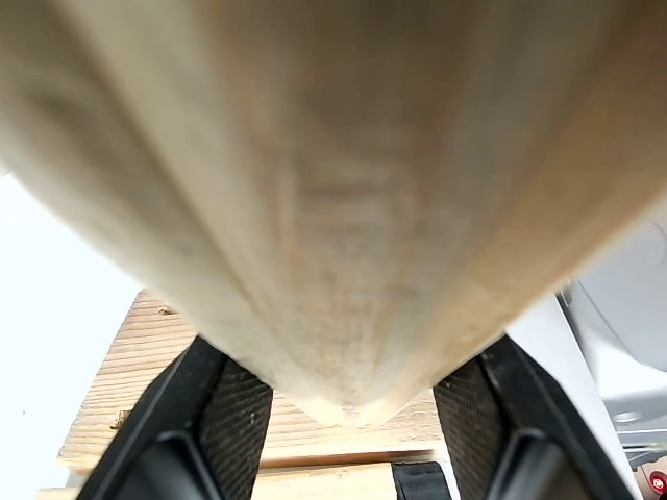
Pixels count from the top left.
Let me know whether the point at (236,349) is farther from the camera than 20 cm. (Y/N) N
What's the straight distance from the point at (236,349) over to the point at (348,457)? 14.0 cm
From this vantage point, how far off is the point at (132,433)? 5.4 cm
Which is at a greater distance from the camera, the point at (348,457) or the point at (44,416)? the point at (44,416)
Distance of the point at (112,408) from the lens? 20.5 cm
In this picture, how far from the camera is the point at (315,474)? 17.0 cm
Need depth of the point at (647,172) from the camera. 3.7 cm
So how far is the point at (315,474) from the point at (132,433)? 14.4 cm
